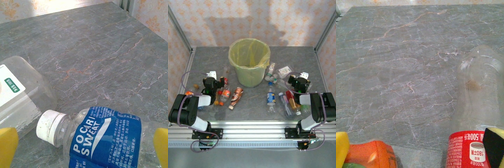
The red-label bottle near (466, 149) lies at a distance from the point at (443, 80) of about 12.1 centimetres.
The point at (392, 50) lies at a distance from the point at (460, 26) of about 16.5 centimetres.
The point at (415, 8) lies at a distance from the point at (437, 110) of about 31.8 centimetres.
The point at (482, 152) lies at a distance from the point at (439, 139) of about 6.6 centimetres.
In camera coordinates, the point at (439, 139) has a depth of 16.1 centimetres.
In camera coordinates, the red-label bottle near (466, 149) has a depth of 11.0 centimetres.
The depth of the point at (415, 8) exceeds that of the point at (392, 50) by 11.3 centimetres.
The distance from the camera to the point at (482, 152) is 10.1 centimetres.
